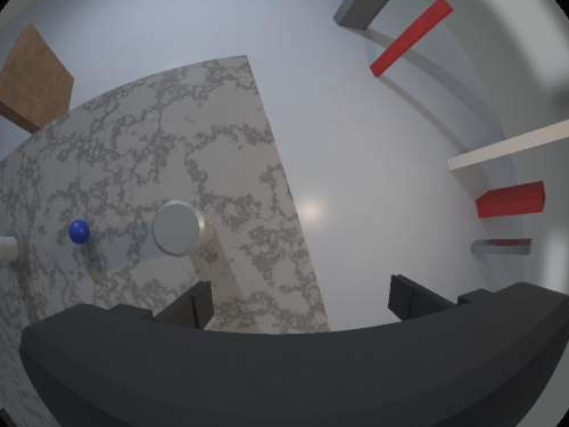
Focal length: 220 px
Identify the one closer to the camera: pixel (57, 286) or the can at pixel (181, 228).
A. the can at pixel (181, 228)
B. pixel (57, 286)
A
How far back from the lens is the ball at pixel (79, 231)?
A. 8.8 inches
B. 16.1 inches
A
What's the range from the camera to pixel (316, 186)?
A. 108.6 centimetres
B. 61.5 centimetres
A
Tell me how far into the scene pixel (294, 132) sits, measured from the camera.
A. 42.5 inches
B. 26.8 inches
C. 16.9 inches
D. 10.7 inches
A
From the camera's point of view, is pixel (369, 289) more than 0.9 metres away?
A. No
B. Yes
B
